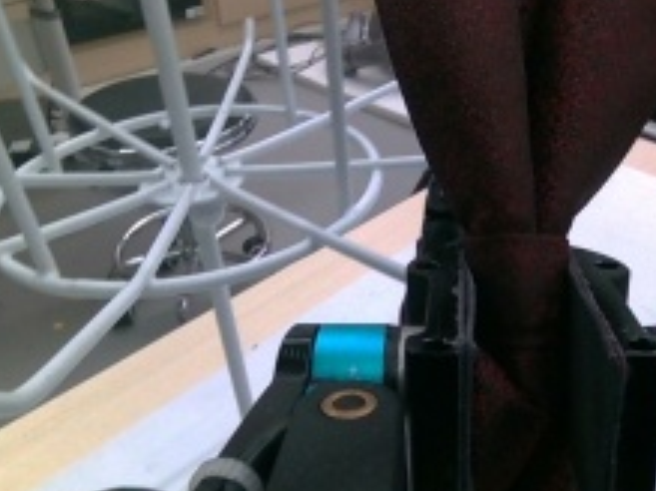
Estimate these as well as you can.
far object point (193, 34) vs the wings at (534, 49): Point (193, 34).
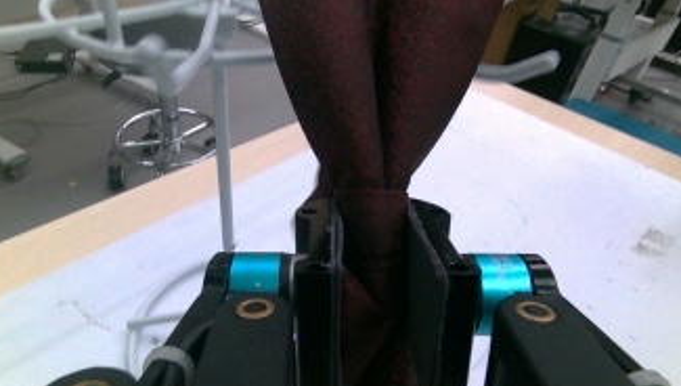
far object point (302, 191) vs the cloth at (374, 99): Point (302, 191).
